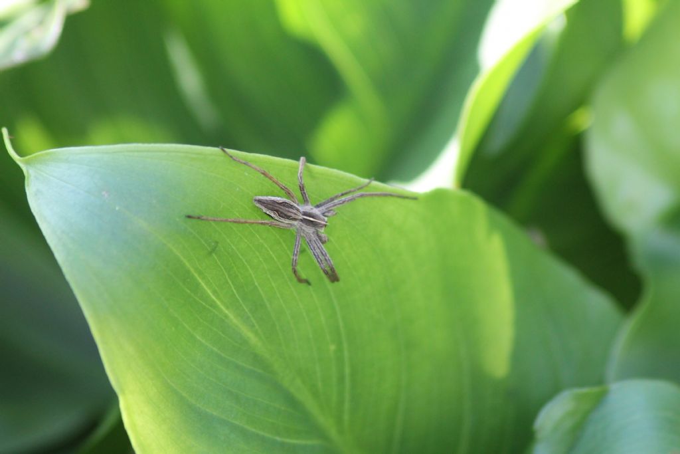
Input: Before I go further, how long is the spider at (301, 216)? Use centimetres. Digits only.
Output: 3.8
